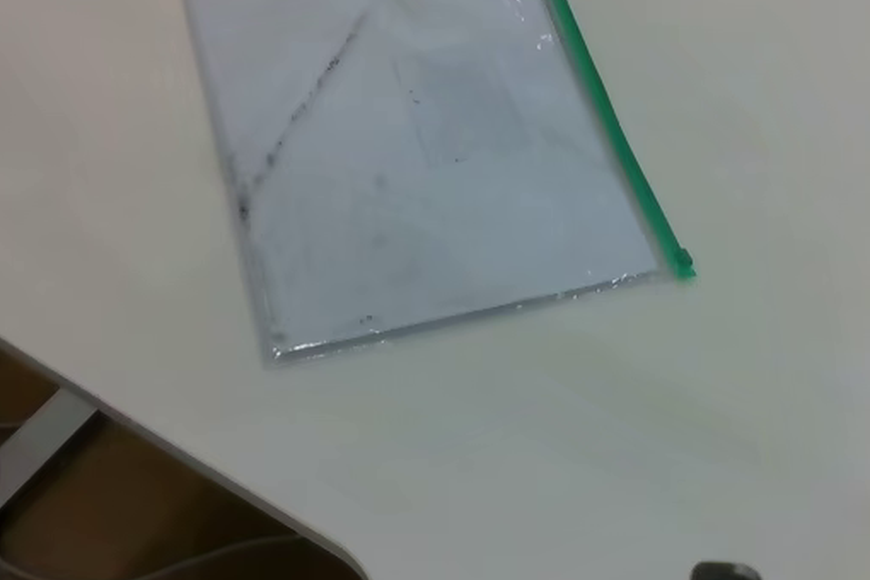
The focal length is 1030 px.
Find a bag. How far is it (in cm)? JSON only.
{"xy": [418, 139], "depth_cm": 62.1}
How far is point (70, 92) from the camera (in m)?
0.622
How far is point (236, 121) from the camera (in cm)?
61.8
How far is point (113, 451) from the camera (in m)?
1.374
